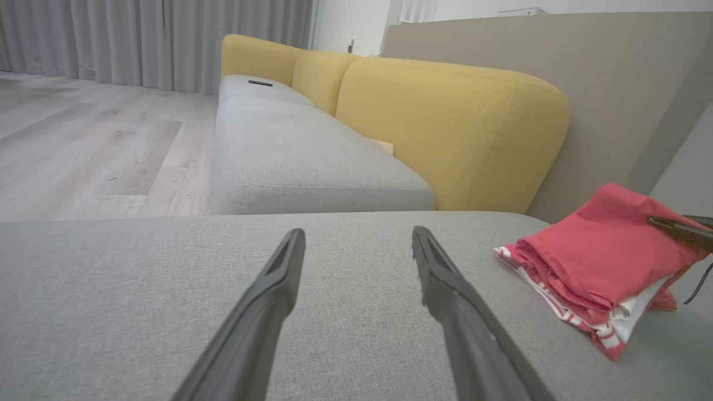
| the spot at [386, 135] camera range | 110.7 cm |
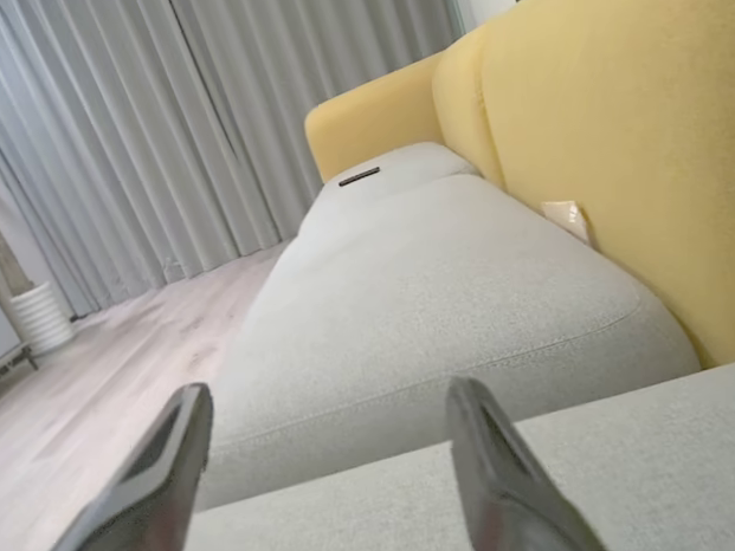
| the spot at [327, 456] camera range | 58.4 cm |
